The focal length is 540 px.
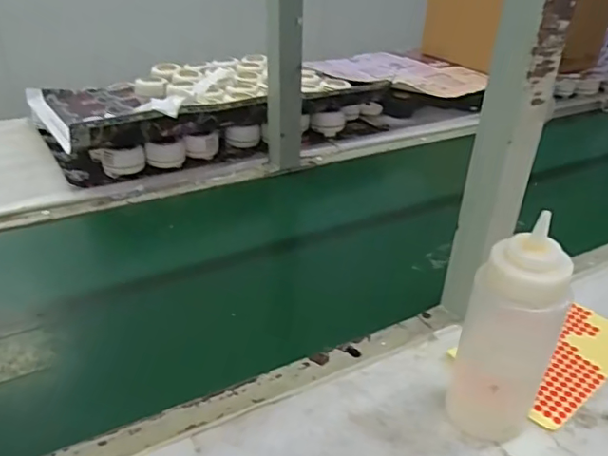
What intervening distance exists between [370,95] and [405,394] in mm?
704

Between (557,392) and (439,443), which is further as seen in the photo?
(557,392)

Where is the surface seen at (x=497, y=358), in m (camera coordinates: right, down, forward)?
(0.149, 0.102, 0.406)

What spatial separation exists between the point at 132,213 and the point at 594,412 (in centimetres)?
68.6

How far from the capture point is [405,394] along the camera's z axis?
1.565 ft

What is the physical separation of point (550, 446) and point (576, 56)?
3.849ft

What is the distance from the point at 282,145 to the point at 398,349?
1.544ft

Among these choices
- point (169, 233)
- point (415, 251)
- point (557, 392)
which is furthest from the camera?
point (169, 233)

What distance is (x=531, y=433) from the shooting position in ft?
1.437

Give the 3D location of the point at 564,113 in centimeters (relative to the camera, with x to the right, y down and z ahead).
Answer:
(65.8, -28.2, 137.7)

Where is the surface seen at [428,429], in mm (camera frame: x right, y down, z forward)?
(106, 171, 441)

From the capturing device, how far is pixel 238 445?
42.5cm

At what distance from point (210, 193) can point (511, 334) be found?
613 millimetres

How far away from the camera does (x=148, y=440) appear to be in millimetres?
432

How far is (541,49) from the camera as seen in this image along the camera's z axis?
0.445 meters

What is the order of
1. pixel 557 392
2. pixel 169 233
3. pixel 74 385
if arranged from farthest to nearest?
pixel 169 233 > pixel 74 385 > pixel 557 392

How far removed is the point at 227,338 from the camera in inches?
29.33

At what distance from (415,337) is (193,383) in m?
0.332

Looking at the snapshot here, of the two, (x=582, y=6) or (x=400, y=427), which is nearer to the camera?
(x=400, y=427)

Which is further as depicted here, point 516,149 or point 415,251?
point 415,251

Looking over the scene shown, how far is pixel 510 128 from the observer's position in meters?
0.474

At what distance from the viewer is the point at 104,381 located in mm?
652

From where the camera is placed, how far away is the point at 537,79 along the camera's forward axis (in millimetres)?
458
